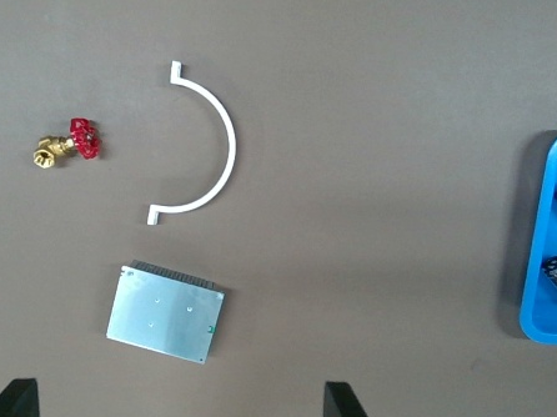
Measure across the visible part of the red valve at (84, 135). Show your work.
Actual size ≈ 4.6 cm
Endpoints: (78, 119), (93, 156)
Size in pixels = √((93 − 78)² + (156 − 119)²) = 40 px
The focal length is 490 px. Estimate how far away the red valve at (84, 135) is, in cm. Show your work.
Distance = focal length × actual size / size in pixels = 490 × 4.6 / 40 = 56.4 cm
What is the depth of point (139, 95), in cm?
59.3
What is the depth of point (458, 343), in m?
0.628
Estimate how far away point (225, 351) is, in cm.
64.6
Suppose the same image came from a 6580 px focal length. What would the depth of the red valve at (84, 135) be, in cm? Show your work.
Distance = focal length × actual size / size in pixels = 6580 × 4.6 / 40 = 756.7 cm
